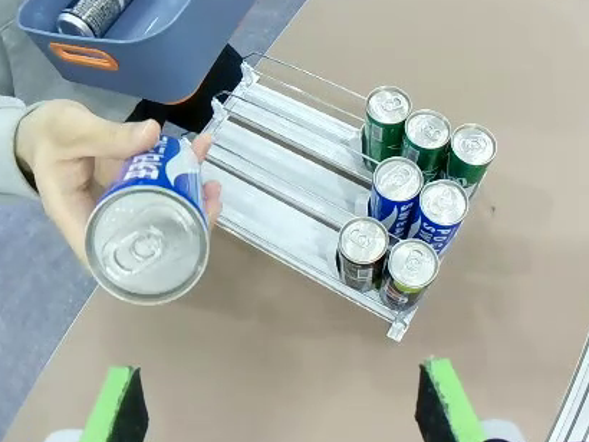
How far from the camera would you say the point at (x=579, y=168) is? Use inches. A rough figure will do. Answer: 26
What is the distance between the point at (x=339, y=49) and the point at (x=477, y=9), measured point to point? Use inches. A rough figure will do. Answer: 10
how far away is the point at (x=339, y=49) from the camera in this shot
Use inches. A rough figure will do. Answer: 30
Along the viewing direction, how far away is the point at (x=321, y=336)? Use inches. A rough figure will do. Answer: 24
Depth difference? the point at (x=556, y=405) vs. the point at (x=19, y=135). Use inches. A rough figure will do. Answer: 8
